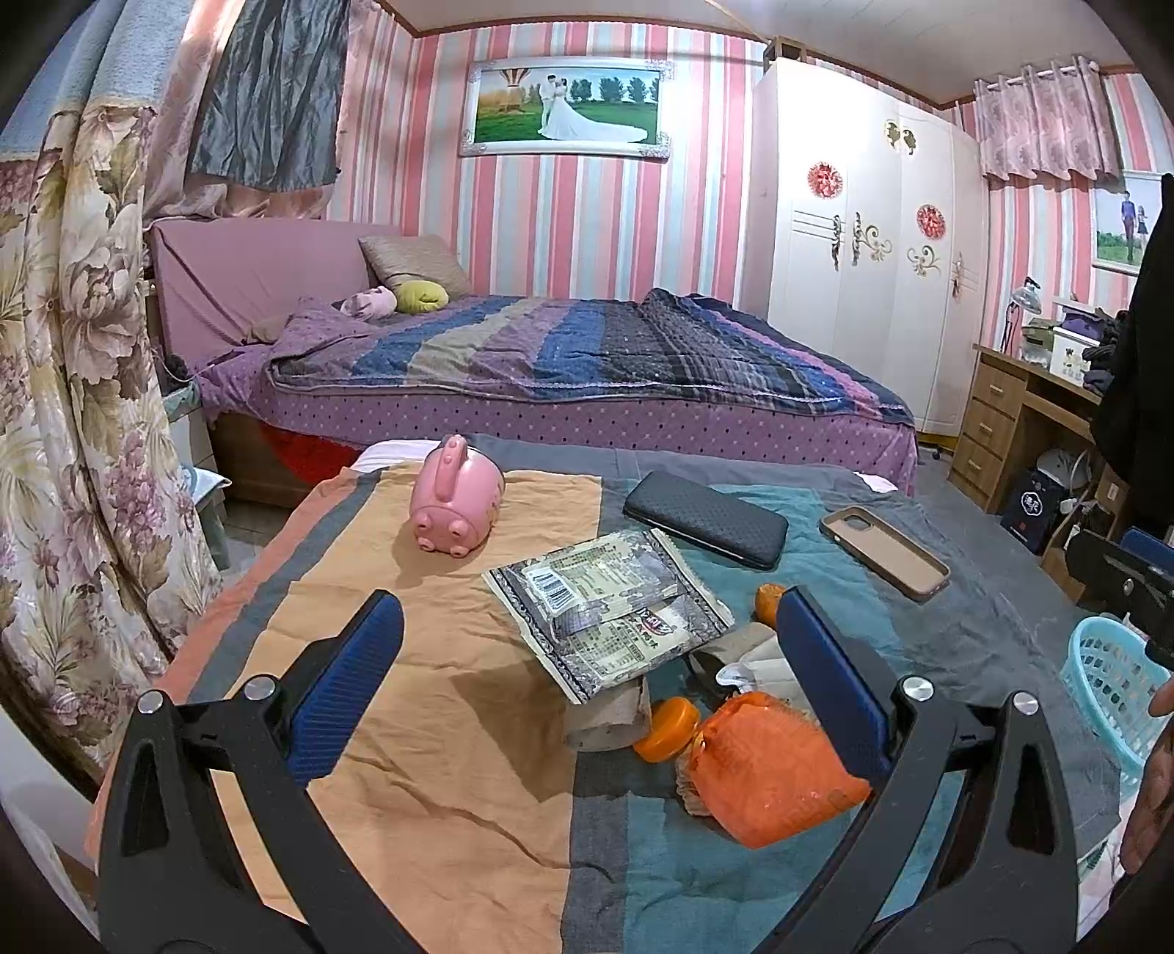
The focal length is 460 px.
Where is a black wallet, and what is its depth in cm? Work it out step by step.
Location: (709, 518)
Edges: (633, 488), (783, 548)
Apparent size = √((783 - 633)² + (548 - 488)²) = 162 px
True size ≈ 15.4 cm
Depth = focal length × true size / apparent size = 460 × 15.4 / 162 = 43.7 cm
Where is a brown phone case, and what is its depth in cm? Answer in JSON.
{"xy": [885, 551], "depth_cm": 38.2}
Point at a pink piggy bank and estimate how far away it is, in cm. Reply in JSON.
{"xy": [456, 507], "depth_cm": 34.3}
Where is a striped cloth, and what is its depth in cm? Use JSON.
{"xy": [456, 742], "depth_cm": 20.5}
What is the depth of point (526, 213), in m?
2.535
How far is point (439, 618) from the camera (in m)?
0.293
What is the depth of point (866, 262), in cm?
194.1
